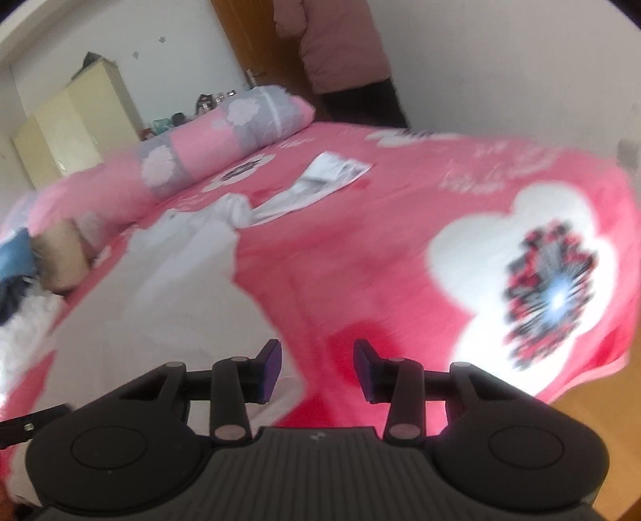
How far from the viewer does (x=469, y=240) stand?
221mm

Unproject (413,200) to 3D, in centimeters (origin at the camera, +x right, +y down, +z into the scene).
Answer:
(10.4, -8.1, 30.6)

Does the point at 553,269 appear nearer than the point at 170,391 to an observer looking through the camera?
No

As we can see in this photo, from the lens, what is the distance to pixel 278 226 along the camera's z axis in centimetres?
39.1

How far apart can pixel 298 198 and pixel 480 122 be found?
1244mm

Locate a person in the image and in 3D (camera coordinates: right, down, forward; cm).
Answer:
[341, 48], at (9.9, -96.8, 100.5)

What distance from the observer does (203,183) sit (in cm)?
89.0

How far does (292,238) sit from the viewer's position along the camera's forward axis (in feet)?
1.129

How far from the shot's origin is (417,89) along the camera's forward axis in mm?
1418

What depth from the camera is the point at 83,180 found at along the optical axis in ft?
2.554

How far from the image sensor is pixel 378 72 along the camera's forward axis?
110.4cm

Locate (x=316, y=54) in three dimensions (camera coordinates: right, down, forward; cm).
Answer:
(-0.5, -96.0, 104.2)

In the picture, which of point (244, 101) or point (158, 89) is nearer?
point (244, 101)

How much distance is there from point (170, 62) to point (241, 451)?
9.594 ft

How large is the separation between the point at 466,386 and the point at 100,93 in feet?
8.593

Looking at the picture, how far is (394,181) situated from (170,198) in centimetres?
77.7

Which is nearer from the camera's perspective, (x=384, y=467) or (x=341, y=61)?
(x=384, y=467)

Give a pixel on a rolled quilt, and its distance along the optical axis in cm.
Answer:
(224,140), 85.5 cm

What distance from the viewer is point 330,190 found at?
421 millimetres
